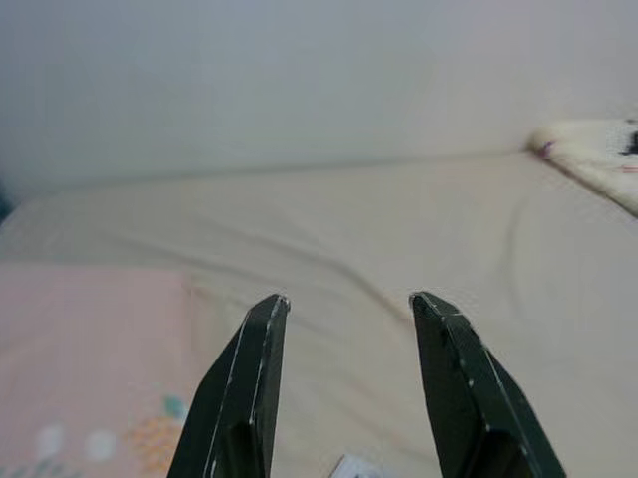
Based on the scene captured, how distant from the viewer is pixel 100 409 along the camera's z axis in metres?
0.343

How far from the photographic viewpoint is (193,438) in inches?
2.56

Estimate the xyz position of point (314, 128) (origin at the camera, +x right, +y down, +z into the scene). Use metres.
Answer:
(-0.016, -0.247, 0.905)

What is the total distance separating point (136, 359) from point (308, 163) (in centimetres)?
64.3

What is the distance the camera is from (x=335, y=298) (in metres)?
0.626

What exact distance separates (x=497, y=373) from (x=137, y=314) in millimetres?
459

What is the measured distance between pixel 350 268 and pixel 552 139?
28.86 inches

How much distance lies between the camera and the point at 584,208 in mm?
883

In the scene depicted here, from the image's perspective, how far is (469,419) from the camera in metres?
0.072

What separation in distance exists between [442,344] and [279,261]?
0.613 metres

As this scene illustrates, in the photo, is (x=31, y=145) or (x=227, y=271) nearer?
(x=227, y=271)

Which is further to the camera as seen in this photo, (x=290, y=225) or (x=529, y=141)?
(x=529, y=141)

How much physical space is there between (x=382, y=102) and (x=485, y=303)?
505 millimetres

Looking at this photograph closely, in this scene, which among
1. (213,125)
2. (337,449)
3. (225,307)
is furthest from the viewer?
(213,125)

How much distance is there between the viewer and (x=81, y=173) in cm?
84.4

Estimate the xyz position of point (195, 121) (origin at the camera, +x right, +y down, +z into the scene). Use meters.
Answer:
(-0.259, -0.243, 0.833)

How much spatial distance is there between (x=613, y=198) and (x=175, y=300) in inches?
37.18

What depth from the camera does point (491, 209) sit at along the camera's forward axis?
2.806 feet

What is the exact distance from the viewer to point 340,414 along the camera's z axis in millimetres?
476

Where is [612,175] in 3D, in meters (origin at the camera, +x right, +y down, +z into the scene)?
(0.671, -0.149, 0.930)

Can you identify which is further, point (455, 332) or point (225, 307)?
point (225, 307)

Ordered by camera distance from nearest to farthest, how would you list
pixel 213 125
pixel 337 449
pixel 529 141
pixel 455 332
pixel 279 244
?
pixel 455 332 → pixel 337 449 → pixel 279 244 → pixel 213 125 → pixel 529 141

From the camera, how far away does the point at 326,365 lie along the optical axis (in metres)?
0.529
